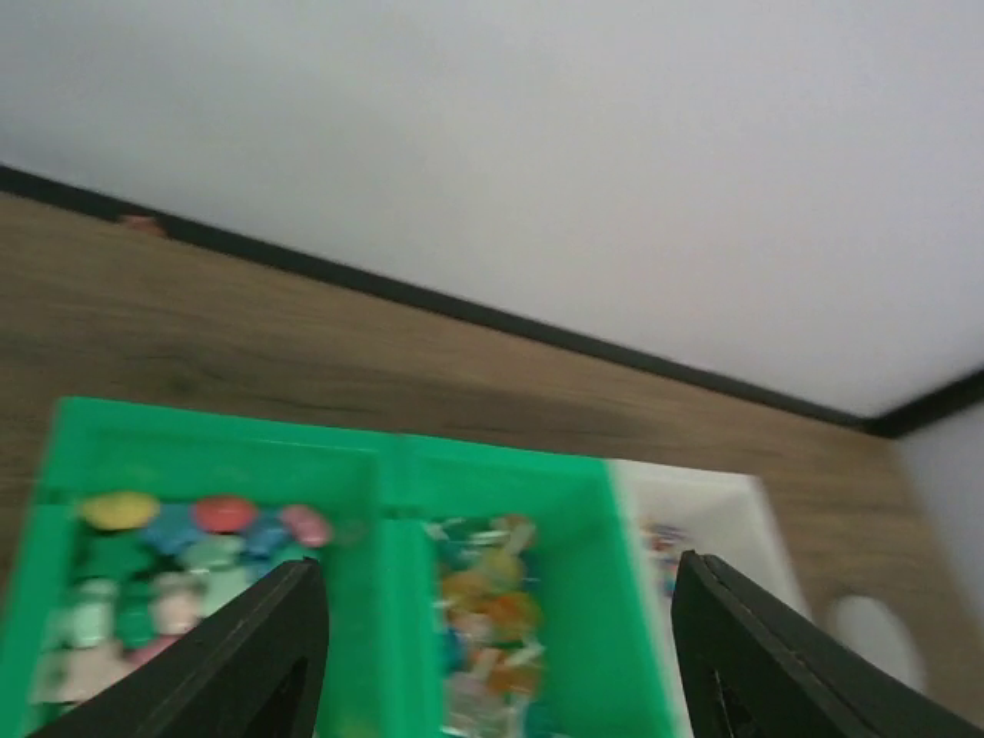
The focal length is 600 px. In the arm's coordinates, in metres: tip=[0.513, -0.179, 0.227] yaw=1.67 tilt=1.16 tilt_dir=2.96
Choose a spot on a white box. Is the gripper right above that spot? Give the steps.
White box: pixel (723, 508)
Spot straight below the gripper: (220, 734)
Offset right in the picture ≈ 0.255 m
Offset up in the picture ≈ 0.131 m
Picture right, in the arm's axes = (cos(yaw), sin(yaw)) = (cos(1.67), sin(1.67)) = (-0.099, 0.995)
Picture up, in the arm's axes = (-sin(yaw), cos(yaw)) = (-0.995, -0.099)
Move = offset right × picture right + offset up × picture up = 0.255 × (-0.099, 0.995) + 0.131 × (-0.995, -0.099) = (-0.156, 0.241) m
Goal = tip + move = (0.513, -0.179) + (-0.156, 0.241) = (0.357, 0.062) m
Length of the move = √((-0.156)² + 0.241²) = 0.287 m
Lined up (within 0.02 m)? 0.287 ≥ 0.02, so no
